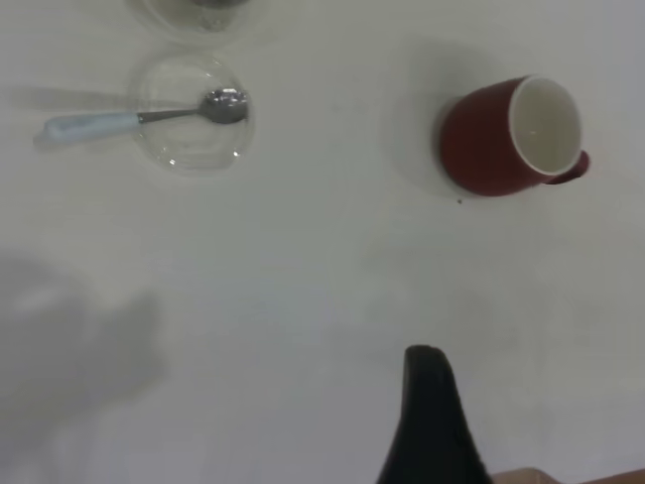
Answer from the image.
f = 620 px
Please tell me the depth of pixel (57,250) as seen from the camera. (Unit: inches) Close to 15.6 inches.
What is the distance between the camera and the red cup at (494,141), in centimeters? Depth: 47.7 centimeters.
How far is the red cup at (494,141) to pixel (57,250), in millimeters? It comes to 321 millimeters.
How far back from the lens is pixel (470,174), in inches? The depth is 20.1 inches.
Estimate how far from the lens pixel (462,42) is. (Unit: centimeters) Approximately 56.0 centimeters.
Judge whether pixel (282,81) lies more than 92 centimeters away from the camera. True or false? false
